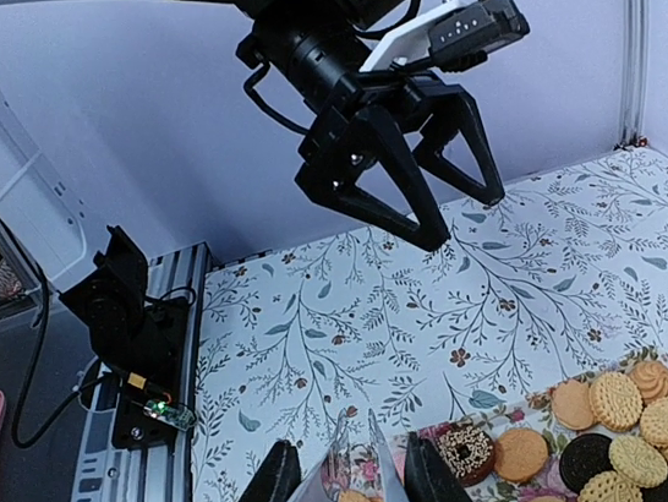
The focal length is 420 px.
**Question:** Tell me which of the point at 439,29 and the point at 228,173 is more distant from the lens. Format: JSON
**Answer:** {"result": "point at 228,173"}

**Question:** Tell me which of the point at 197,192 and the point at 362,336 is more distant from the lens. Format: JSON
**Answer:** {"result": "point at 197,192"}

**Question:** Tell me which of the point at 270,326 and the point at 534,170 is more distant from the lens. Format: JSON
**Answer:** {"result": "point at 534,170"}

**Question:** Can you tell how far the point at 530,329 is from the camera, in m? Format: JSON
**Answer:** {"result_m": 0.343}

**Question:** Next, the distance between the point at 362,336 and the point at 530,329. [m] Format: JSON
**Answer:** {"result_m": 0.156}

